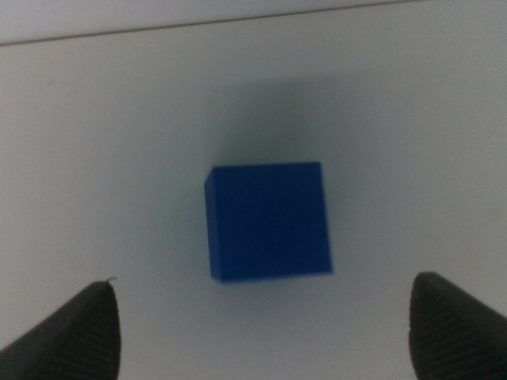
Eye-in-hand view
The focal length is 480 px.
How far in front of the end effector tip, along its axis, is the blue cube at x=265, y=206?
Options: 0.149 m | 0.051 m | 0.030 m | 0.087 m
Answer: 0.087 m
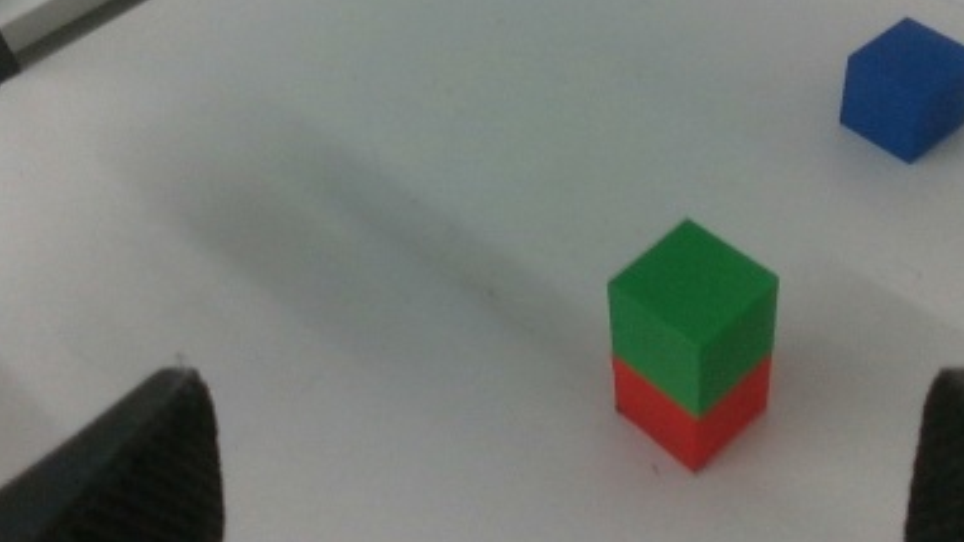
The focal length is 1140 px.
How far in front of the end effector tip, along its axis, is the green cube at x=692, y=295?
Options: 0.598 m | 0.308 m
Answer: 0.308 m
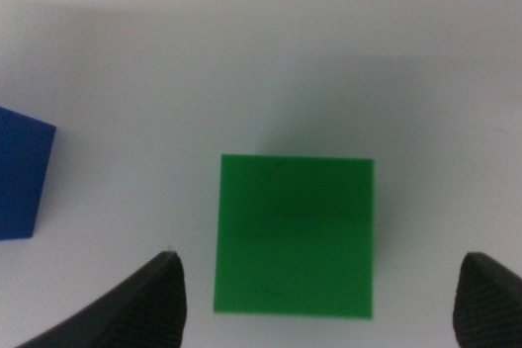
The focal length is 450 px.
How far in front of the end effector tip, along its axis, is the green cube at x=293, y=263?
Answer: 0.023 m
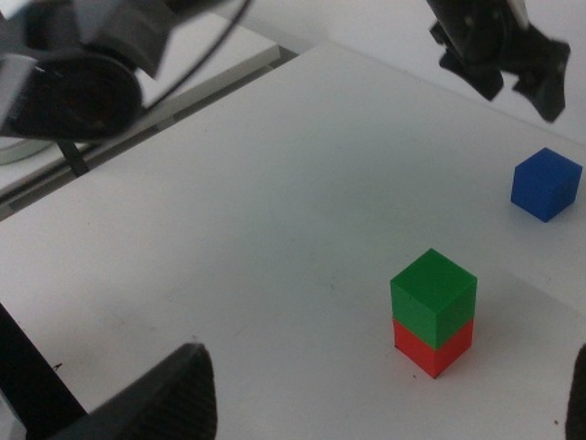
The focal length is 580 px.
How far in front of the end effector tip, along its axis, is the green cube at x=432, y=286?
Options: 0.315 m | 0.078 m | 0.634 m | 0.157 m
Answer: 0.315 m
